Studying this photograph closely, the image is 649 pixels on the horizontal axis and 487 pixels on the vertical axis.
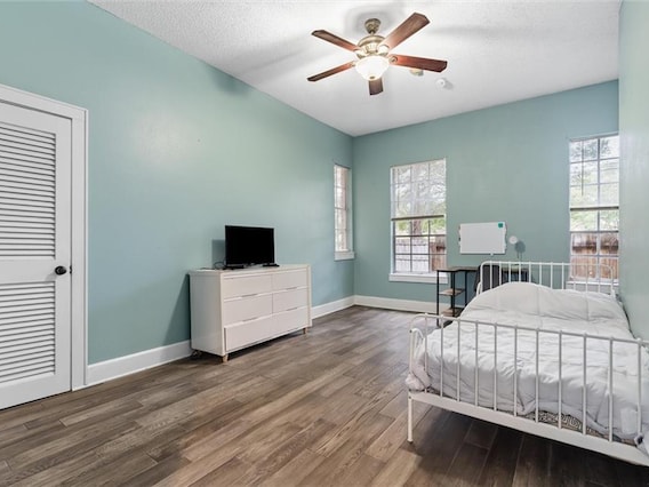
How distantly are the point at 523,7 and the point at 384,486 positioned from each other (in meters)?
3.46

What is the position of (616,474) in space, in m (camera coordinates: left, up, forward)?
(-1.37, -1.09, 1.60)

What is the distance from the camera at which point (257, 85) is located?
155 inches

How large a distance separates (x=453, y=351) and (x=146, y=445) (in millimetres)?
1787

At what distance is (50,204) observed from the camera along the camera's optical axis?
238cm

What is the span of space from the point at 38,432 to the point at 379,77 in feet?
11.5

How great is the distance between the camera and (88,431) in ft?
6.32

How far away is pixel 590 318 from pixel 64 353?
4037 millimetres

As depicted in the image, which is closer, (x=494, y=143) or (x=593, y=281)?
(x=593, y=281)

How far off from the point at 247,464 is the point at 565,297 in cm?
275

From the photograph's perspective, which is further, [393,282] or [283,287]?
[393,282]

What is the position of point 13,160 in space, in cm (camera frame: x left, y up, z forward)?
(213, 57, 221)

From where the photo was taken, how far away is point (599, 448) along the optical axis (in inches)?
58.3

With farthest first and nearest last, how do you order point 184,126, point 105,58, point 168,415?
point 184,126 > point 105,58 > point 168,415

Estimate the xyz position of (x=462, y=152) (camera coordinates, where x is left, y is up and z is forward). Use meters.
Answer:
(-2.01, 1.33, 4.92)

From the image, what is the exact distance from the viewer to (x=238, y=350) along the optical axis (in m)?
3.40

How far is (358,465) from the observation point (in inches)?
65.5

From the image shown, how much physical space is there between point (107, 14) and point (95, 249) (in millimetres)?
1932

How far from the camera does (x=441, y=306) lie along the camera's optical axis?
4.98 m

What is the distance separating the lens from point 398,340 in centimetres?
378

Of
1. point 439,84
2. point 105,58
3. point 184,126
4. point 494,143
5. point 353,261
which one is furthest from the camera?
point 353,261

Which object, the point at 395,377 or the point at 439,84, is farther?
the point at 439,84

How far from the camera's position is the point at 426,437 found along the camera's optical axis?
1.92 metres
